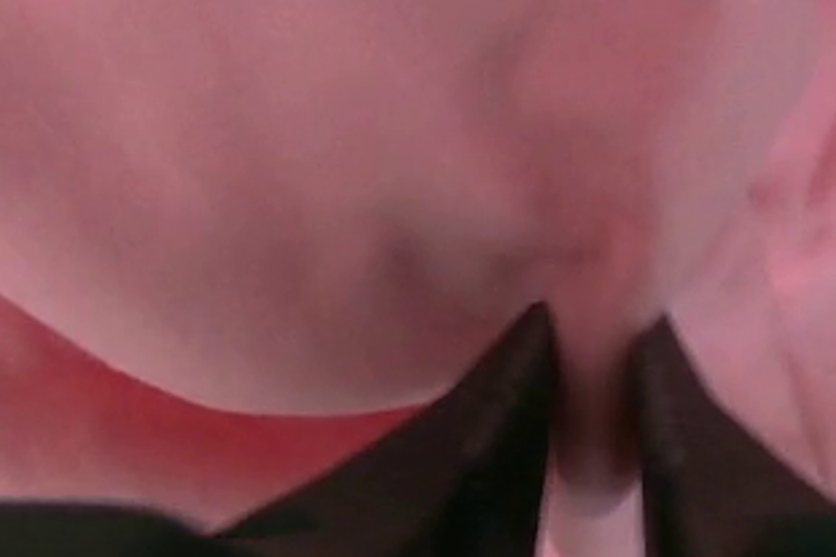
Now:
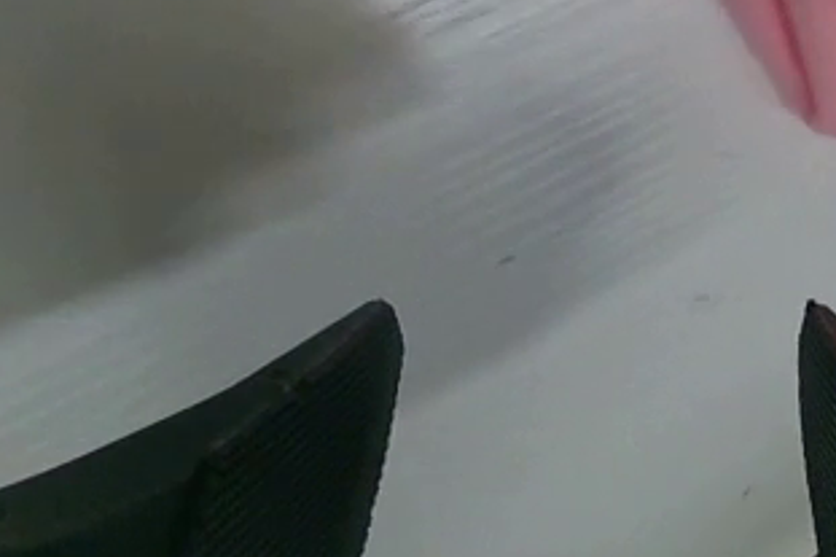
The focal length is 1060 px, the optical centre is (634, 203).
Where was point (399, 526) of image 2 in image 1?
out of view
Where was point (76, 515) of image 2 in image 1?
on the gripper
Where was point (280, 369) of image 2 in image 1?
on the gripper
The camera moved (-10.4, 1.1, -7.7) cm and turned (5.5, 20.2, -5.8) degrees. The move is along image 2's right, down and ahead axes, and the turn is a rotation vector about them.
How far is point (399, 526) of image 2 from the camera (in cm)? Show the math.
In image 1: out of view, so can't triangulate
Estimated depth ≈ 20.5 cm
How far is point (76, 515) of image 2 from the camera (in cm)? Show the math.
In image 1: it moves with the camera, so can't triangulate
Estimated depth ≈ 7.5 cm
